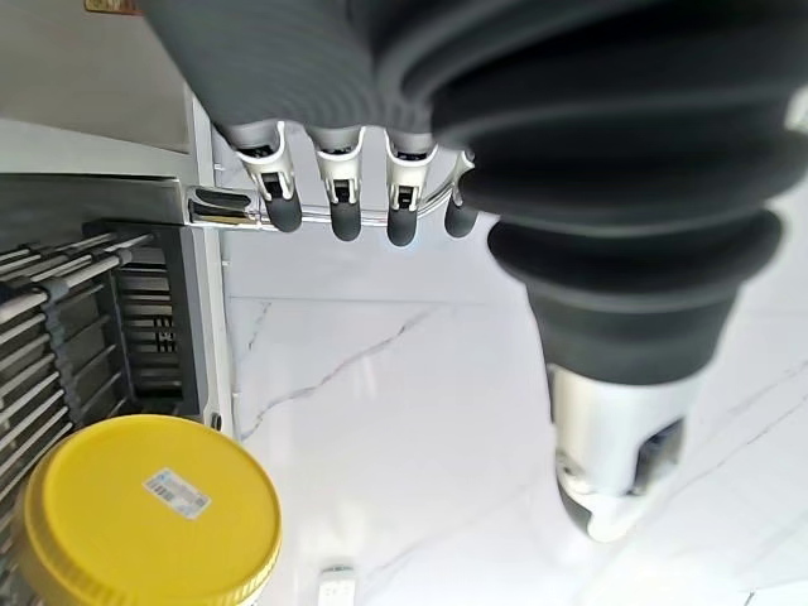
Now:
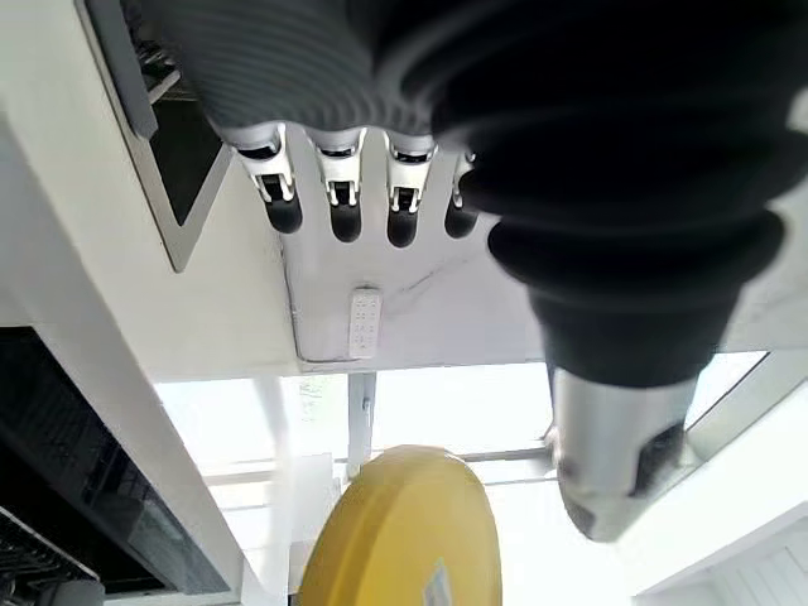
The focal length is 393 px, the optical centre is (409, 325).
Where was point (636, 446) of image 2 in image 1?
on the gripper
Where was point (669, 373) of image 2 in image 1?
on the gripper
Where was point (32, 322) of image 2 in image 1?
out of view
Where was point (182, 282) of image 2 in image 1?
out of view
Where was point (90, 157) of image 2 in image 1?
out of view
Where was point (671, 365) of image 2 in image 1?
on the gripper
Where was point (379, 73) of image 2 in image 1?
on the gripper
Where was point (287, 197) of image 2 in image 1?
on the gripper
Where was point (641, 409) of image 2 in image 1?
on the gripper
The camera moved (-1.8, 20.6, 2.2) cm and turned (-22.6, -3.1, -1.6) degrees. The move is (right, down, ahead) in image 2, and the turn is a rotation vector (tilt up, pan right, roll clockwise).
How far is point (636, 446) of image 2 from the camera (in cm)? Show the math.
In image 1: it moves with the camera, so can't triangulate
Estimated depth ≈ 7.8 cm
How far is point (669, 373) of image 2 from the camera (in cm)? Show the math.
In image 1: it moves with the camera, so can't triangulate
Estimated depth ≈ 6.3 cm
